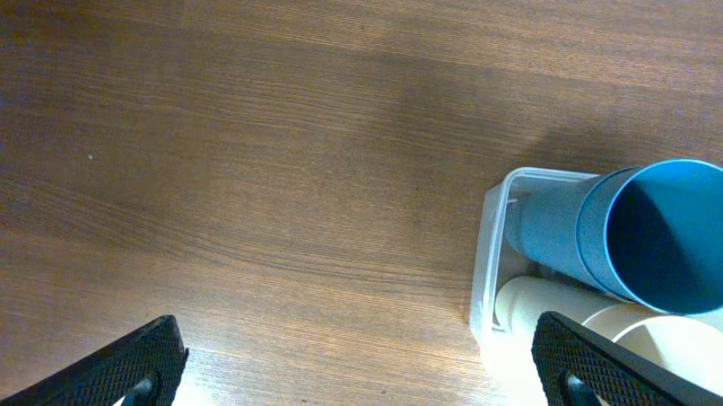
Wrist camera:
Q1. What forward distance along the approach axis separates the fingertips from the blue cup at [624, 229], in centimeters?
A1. Estimated 18.8 cm.

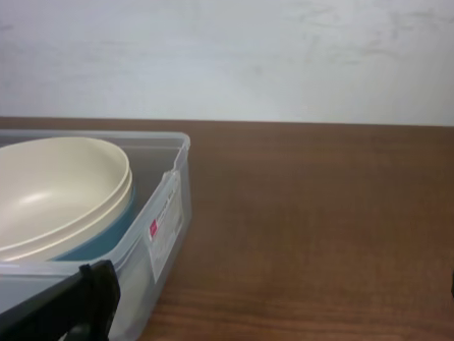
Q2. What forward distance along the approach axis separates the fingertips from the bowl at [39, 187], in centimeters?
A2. Estimated 22.7 cm.

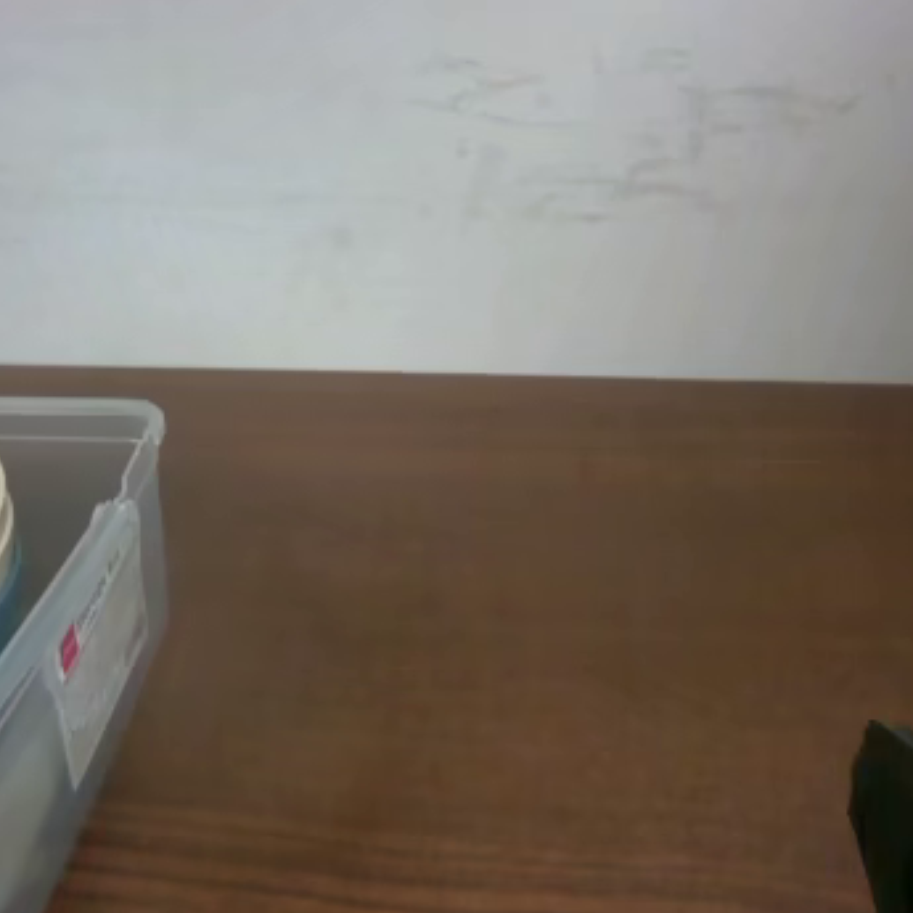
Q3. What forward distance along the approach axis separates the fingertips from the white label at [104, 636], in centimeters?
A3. Estimated 16.5 cm.

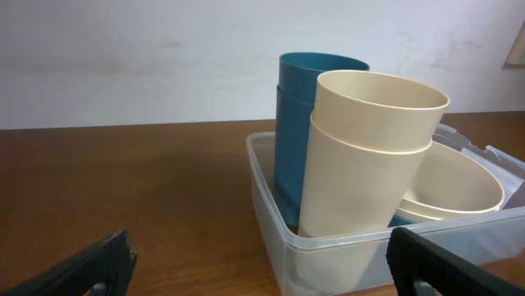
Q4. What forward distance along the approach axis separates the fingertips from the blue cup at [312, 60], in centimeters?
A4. Estimated 24.7 cm.

